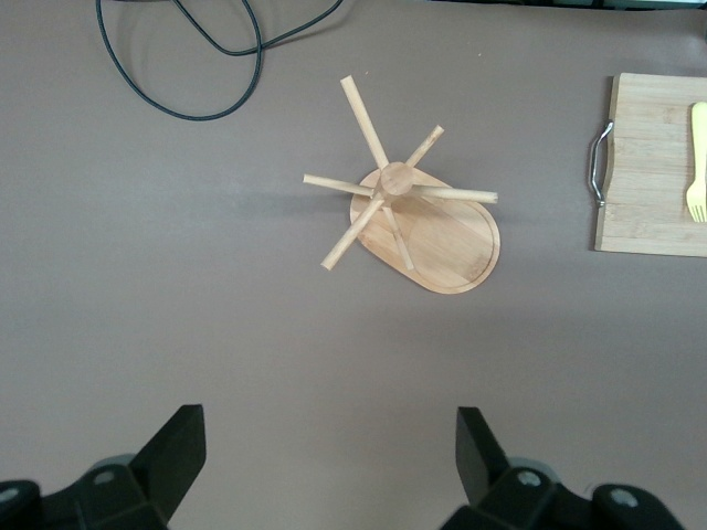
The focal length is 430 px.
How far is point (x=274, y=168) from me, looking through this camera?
23.3 in
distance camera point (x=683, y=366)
24.4 in
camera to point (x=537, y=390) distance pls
24.5 in
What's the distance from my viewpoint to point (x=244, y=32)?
22.6 in
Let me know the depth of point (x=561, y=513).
3.9 in
